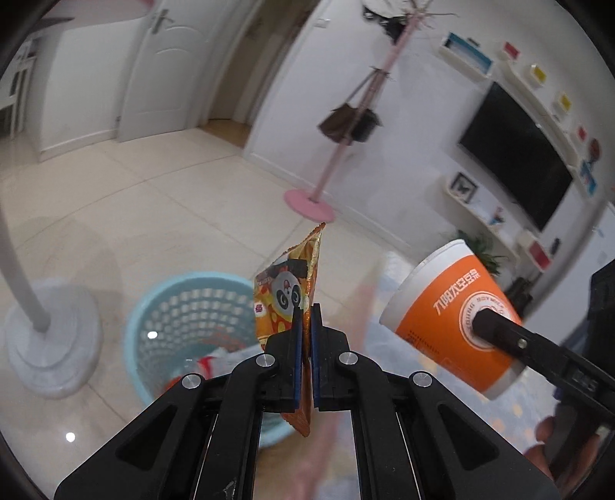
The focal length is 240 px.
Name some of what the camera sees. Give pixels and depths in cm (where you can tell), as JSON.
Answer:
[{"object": "pink coat rack", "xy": [311, 200], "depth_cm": 154.2}, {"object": "orange snack wrapper", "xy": [286, 292], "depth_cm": 13.2}, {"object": "TV", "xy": [515, 154]}, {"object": "light blue mesh trash basket", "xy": [192, 308]}]

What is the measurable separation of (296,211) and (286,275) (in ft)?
4.28

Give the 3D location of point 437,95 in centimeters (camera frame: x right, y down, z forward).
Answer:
(87.1, -105.6, 113.9)

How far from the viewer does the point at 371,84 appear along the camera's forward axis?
106.3cm

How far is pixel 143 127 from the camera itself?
50.76 inches

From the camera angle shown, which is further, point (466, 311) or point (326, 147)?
point (326, 147)

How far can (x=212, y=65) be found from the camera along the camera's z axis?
4.975ft

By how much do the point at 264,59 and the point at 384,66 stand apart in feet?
7.22

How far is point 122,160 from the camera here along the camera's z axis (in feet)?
3.33

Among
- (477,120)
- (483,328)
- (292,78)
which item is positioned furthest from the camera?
(292,78)

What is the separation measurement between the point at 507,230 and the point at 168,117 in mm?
2899

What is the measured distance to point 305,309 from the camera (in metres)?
0.12

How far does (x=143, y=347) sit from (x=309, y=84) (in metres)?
1.74

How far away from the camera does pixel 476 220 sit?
1.44 meters

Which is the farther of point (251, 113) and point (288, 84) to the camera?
point (251, 113)

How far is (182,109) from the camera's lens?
5.195 feet

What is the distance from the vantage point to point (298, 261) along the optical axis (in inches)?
5.16

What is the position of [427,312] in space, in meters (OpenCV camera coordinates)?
(0.086, 0.042, 0.151)
